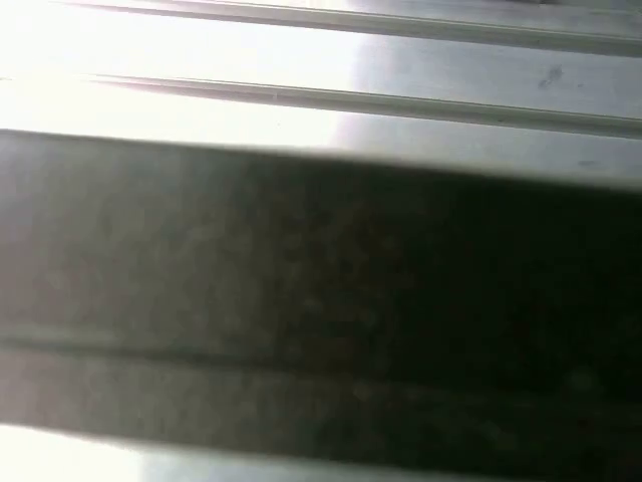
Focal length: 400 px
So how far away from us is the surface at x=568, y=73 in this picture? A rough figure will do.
about 19 centimetres
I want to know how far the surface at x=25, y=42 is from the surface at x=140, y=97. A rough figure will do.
about 6 centimetres
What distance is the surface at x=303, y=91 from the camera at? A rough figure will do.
about 20 centimetres
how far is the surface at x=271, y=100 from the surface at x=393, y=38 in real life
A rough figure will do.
about 7 centimetres
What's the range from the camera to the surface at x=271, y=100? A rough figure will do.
about 20 centimetres
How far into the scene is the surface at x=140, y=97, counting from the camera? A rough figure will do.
about 20 centimetres
